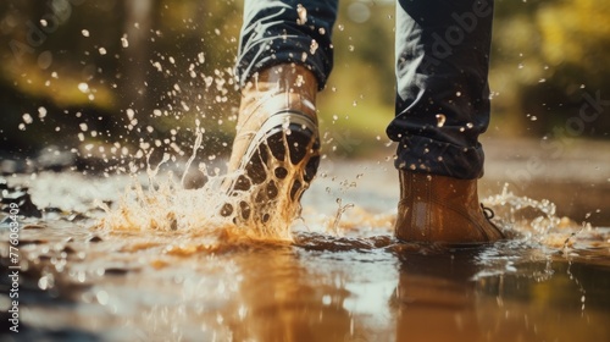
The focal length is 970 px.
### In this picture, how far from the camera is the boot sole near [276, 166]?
128.9 cm

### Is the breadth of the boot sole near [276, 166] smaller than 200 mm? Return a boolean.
True

